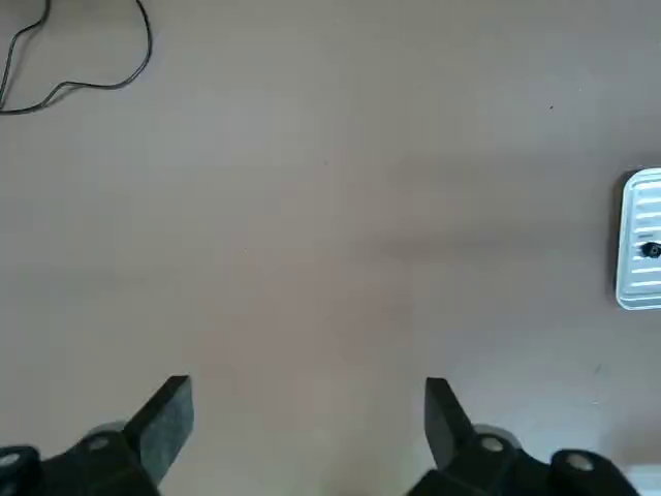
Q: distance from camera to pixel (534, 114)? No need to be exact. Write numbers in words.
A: fifty-two centimetres
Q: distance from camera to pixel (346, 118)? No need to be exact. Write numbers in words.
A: fifty-three centimetres
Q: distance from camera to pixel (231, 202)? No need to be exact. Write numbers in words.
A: fifty-six centimetres
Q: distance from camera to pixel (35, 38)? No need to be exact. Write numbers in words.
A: fifty-one centimetres
